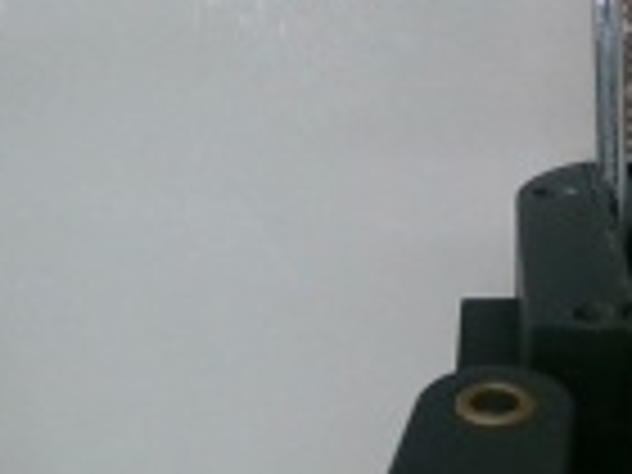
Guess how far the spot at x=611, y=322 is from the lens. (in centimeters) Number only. 7.2
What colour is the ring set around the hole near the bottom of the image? Gold or brass-coloured.
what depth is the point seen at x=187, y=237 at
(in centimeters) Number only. 15.9
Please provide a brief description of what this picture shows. The picture shows a mostly blank, pale grey surface, with dark mechanical parts, apparently belonging to the gripper, and a shiny metal rod along the right side.
